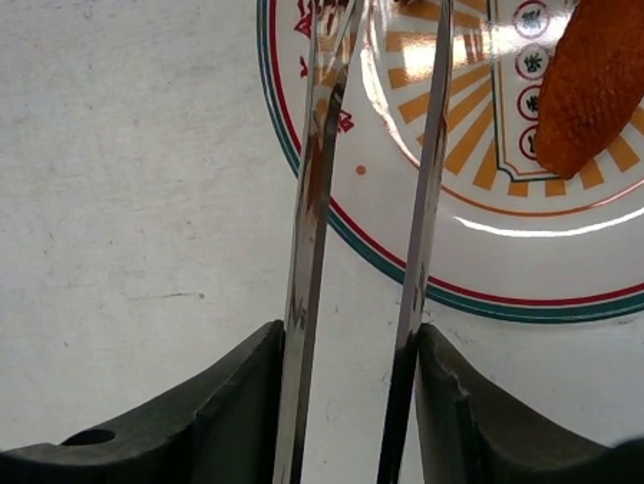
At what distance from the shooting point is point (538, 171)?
20.3cm

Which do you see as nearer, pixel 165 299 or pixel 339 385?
pixel 339 385

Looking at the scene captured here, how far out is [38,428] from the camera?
32.9 centimetres

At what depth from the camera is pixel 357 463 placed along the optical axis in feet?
0.867

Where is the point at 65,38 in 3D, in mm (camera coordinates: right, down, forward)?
(-114, -90, 265)

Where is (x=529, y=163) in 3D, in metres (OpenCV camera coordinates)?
(0.077, -0.029, 0.204)

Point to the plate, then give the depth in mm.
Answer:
(560, 279), 199 mm

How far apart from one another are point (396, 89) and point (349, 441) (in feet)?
0.528

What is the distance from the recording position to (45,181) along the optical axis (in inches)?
11.29

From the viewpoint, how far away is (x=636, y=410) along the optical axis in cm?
21.5

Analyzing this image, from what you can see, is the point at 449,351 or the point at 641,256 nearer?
the point at 449,351

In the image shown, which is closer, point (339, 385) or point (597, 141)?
point (597, 141)

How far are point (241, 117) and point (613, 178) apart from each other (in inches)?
5.91

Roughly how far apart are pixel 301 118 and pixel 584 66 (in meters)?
0.101

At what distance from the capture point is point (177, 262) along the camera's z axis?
0.893 feet

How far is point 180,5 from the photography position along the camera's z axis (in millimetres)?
243

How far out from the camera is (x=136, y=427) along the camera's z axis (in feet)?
0.264

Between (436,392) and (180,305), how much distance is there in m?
0.201
